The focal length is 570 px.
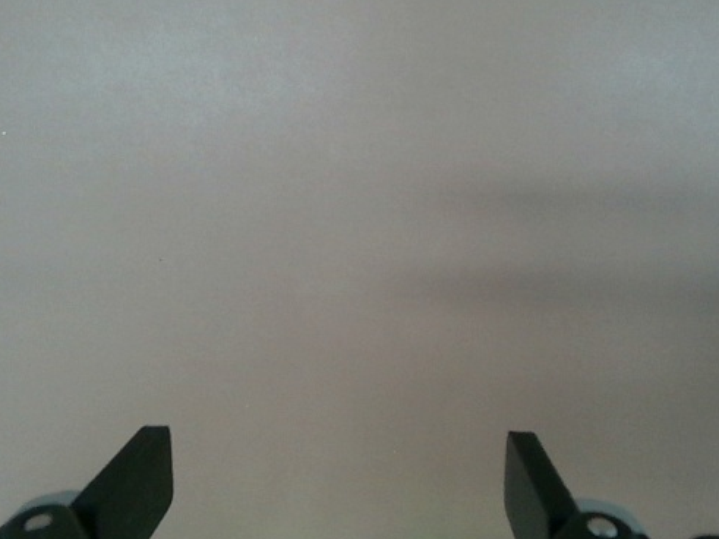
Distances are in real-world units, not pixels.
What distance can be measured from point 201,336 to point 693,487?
61.1 centimetres

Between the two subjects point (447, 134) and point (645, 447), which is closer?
point (447, 134)

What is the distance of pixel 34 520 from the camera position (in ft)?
0.355

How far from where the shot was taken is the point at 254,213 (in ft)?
2.001

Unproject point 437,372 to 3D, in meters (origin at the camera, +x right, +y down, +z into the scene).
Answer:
(0.089, 0.117, 0.650)

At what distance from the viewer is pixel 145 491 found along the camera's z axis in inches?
5.45

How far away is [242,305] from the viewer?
63.5cm

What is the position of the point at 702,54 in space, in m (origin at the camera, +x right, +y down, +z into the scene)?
(0.352, -0.220, 0.561)

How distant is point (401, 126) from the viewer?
1.918ft

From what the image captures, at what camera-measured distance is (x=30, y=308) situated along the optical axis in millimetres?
641

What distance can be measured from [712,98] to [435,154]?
0.964 feet

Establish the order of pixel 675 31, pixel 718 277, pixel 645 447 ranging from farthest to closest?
1. pixel 645 447
2. pixel 718 277
3. pixel 675 31

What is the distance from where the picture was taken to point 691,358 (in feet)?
2.098

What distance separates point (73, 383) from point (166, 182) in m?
0.261

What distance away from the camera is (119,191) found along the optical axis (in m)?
0.607

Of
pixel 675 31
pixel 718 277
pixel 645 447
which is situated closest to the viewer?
pixel 675 31

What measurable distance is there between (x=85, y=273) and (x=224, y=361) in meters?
0.180

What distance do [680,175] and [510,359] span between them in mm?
271

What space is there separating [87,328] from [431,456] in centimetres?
42.1

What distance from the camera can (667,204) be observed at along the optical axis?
1.963 ft

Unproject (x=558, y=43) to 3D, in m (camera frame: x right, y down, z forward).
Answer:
(0.203, -0.230, 0.561)

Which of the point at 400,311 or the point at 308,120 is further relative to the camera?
the point at 400,311
